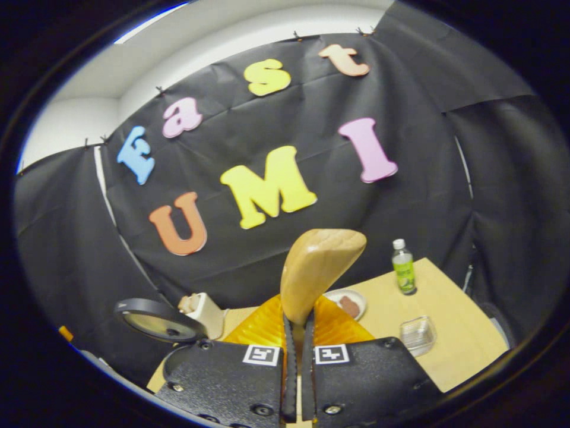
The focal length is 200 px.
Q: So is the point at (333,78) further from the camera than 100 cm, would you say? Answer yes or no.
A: no
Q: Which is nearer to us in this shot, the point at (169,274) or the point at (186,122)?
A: the point at (186,122)
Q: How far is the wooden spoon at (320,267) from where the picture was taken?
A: approx. 8.6 cm
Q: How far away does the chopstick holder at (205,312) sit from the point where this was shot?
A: approx. 59.4 cm
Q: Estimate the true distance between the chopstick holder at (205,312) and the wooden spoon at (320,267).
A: approx. 72.5 cm
